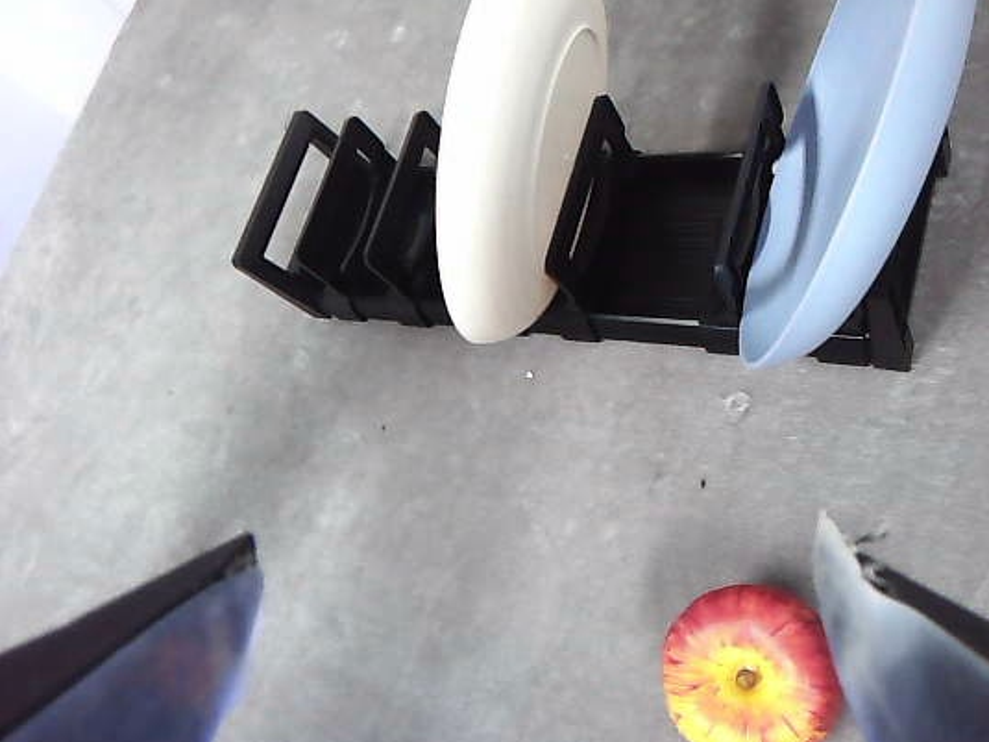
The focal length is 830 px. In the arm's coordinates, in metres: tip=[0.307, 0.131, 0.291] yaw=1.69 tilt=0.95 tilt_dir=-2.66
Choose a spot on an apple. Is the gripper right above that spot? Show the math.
Apple: at (747, 680)
Going straight down, the gripper lands at: (799, 726)
Error right in the image ~ -0.016 m
Error up in the image ~ 0.016 m
Image right, in the arm's axes = (cos(yaw), sin(yaw)) = (cos(1.69), sin(1.69)) = (-0.119, 0.993)
Image up, in the arm's axes = (-sin(yaw), cos(yaw)) = (-0.993, -0.119)
Move = error right * image right + error up * image up = -0.016 * (-0.119, 0.993) + 0.016 * (-0.993, -0.119) = (-0.014, -0.018) m
New position = tip + move = (0.307, 0.131) + (-0.014, -0.018) = (0.293, 0.113) m
Length of the move = sqrt((-0.014)**2 + (-0.018)**2) = 0.023 m
Lined up (within 0.02 m)? 0.023 >= 0.02, so no
